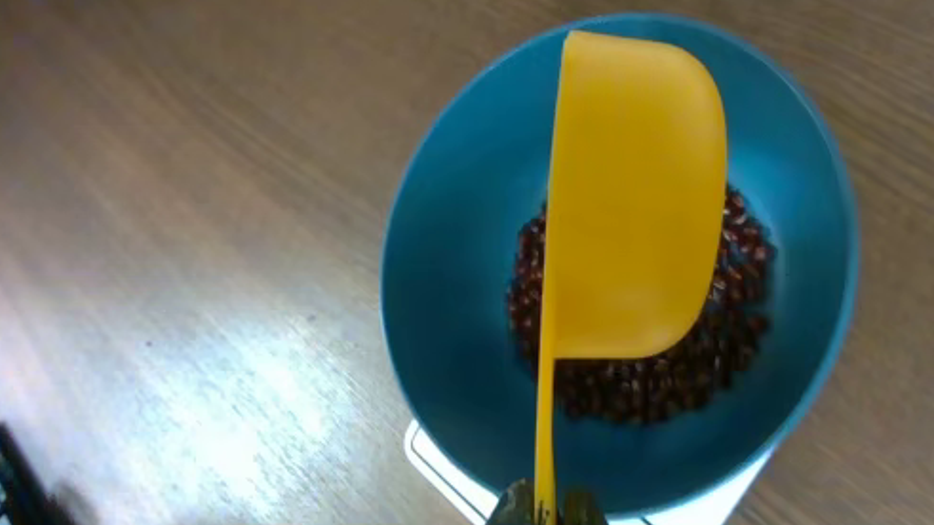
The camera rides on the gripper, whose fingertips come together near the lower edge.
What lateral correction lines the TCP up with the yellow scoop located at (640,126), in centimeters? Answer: Right 1.4cm
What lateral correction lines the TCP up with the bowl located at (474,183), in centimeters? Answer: Left 3.6cm
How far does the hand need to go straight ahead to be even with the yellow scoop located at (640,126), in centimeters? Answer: 3.6cm
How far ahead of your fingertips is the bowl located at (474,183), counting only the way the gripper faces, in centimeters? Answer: 18.6cm
